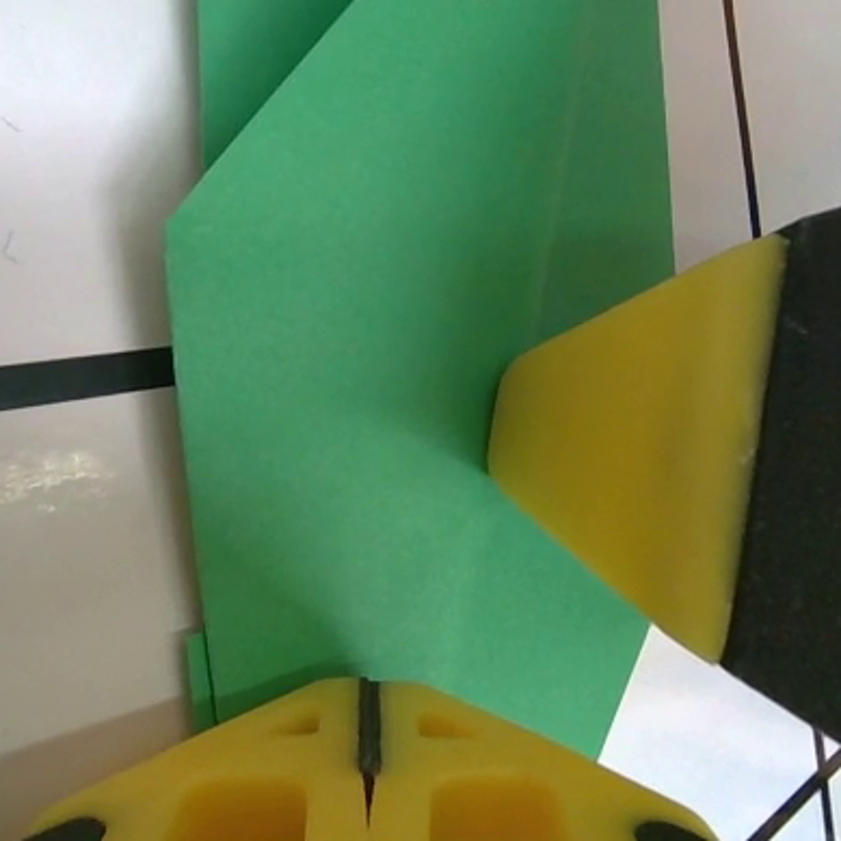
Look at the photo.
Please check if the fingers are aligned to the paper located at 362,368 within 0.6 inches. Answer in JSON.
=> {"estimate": false}
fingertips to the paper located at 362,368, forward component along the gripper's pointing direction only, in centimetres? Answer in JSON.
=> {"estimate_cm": 1.9}
